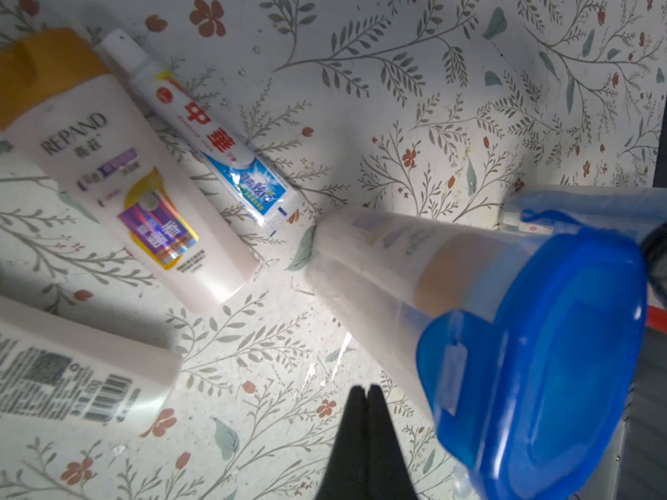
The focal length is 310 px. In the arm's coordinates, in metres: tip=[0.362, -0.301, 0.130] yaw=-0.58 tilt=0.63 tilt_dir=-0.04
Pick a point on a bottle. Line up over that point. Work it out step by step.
Bottle: pixel (43, 87)
Going straight down, the gripper lands at: (266, 290)
Gap right in the picture ~ -0.081 m
Gap up in the picture ~ 0.094 m
Picture right, in the arm's axes = (cos(yaw), sin(yaw)) = (cos(-0.58), sin(-0.58)) = (0.836, -0.548)
Picture up, in the arm's axes = (-sin(yaw), cos(yaw)) = (0.548, 0.836)
Move = gap right * picture right + gap up * picture up = -0.081 * (0.836, -0.548) + 0.094 * (0.548, 0.836) = (-0.016, 0.123) m
Target = tip + move = (0.362, -0.301) + (-0.016, 0.123) = (0.346, -0.178) m
Distance to move = sqrt((-0.016)**2 + 0.123**2) = 0.124 m
Lined up before the move (within 0.02 m)? 0.124 >= 0.02, so no
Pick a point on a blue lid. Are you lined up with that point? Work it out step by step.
Blue lid: pixel (525, 381)
Going straight down, the gripper lands at: (266, 290)
Gap right in the picture ~ 0.022 m
Gap up in the picture ~ 0.020 m, ignoring height (the point only appears below the landing spot because of the viewpoint)
Picture right, in the arm's axes = (cos(yaw), sin(yaw)) = (cos(-0.58), sin(-0.58)) = (0.836, -0.548)
Picture up, in the arm's axes = (-sin(yaw), cos(yaw)) = (0.548, 0.836)
Move = gap right * picture right + gap up * picture up = 0.022 * (0.836, -0.548) + 0.020 * (0.548, 0.836) = (0.029, 0.005) m
Target = tip + move = (0.362, -0.301) + (0.029, 0.005) = (0.391, -0.296) m
Distance to move = sqrt(0.029**2 + 0.005**2) = 0.029 m
Lined up (within 0.02 m)? 0.029 >= 0.02, so no
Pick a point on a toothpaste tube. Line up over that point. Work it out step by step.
Toothpaste tube: pixel (255, 184)
Going straight down, the gripper lands at: (266, 290)
Gap right in the picture ~ -0.005 m
Gap up in the picture ~ 0.060 m
Picture right, in the arm's axes = (cos(yaw), sin(yaw)) = (cos(-0.58), sin(-0.58)) = (0.836, -0.548)
Picture up, in the arm's axes = (-sin(yaw), cos(yaw)) = (0.548, 0.836)
Move = gap right * picture right + gap up * picture up = -0.005 * (0.836, -0.548) + 0.060 * (0.548, 0.836) = (0.029, 0.053) m
Target = tip + move = (0.362, -0.301) + (0.029, 0.053) = (0.391, -0.248) m
Distance to move = sqrt(0.029**2 + 0.053**2) = 0.060 m
Lined up before the move (within 0.02 m)? 0.060 >= 0.02, so no
